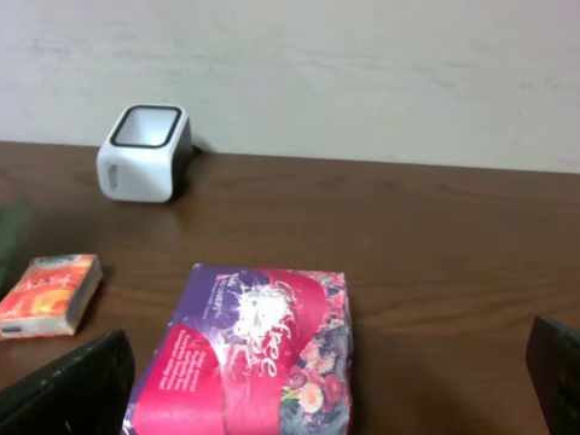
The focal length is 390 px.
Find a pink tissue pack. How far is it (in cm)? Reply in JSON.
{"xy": [245, 375], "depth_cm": 21.2}
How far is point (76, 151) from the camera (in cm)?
58.2
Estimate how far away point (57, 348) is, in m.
0.286
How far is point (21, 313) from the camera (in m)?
0.276
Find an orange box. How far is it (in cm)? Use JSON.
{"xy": [39, 312], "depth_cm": 27.8}
